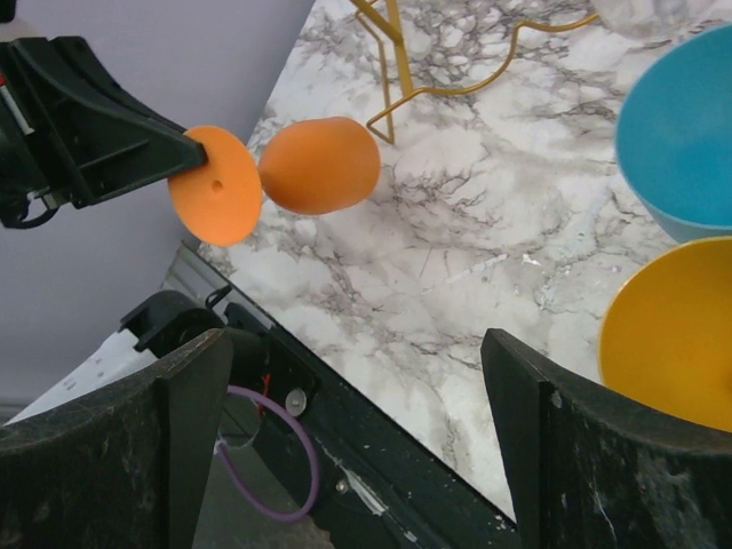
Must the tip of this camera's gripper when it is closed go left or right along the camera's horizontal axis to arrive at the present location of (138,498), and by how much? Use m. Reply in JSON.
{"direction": "left", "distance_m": 0.040}

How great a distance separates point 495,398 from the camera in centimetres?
13.3

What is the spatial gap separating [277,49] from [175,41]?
0.499 feet

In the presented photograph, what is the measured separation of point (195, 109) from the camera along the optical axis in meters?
0.71

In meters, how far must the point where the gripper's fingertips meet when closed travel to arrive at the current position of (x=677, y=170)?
0.19

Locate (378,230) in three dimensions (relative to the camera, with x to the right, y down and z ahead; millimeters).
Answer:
(12, -45, 512)

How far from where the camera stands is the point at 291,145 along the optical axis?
14.61 inches

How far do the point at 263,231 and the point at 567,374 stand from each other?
573mm

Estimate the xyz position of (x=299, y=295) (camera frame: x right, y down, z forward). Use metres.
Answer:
(-0.076, 0.024, 0.566)

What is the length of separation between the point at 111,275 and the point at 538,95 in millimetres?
618

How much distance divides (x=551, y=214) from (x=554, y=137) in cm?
6.8

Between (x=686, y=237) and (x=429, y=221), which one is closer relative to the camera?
(x=686, y=237)

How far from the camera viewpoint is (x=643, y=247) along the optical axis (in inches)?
13.44

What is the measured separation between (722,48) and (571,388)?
0.593 ft

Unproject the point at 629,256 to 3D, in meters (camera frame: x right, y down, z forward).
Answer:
(0.186, -0.013, 0.346)

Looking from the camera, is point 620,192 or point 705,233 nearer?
point 705,233

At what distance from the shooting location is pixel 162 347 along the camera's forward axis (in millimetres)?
455

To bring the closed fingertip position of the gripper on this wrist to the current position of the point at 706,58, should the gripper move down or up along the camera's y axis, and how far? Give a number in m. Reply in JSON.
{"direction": "up", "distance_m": 0.108}

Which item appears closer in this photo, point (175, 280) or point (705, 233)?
point (705, 233)

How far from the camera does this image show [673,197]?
23.5 cm

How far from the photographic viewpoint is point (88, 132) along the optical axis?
1.021ft

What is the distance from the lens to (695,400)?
0.23 meters

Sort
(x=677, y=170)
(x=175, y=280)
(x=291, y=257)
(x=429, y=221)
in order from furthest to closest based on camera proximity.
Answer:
(x=175, y=280) > (x=291, y=257) > (x=429, y=221) > (x=677, y=170)

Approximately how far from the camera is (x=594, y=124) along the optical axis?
0.39 meters

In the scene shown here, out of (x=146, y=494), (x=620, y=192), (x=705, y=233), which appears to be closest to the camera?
(x=146, y=494)

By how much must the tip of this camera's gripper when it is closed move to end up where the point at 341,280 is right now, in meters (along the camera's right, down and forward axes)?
(-0.024, -0.013, 0.379)

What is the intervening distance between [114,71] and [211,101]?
0.427 ft
